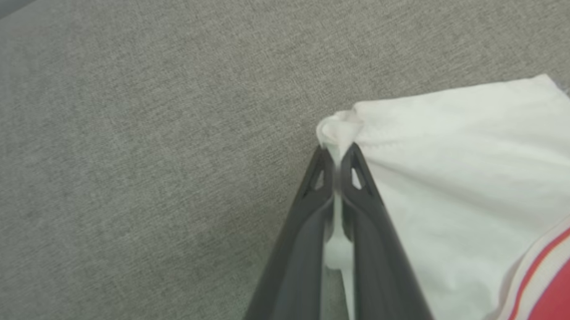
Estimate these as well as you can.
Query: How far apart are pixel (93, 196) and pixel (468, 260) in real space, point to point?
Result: 16.6 cm
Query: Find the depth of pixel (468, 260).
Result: 12.0 cm
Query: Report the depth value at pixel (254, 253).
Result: 13.6 cm
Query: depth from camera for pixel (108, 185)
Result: 14.6 cm
